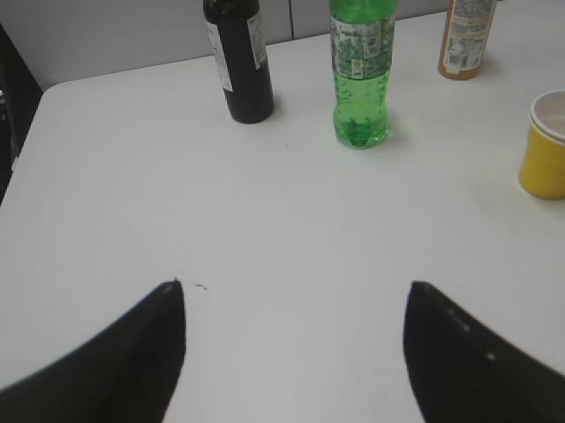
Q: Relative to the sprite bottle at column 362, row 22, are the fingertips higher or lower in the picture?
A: lower
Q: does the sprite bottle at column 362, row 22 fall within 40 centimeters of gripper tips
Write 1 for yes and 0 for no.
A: 1
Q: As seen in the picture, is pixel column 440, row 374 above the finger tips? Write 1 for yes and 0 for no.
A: 0
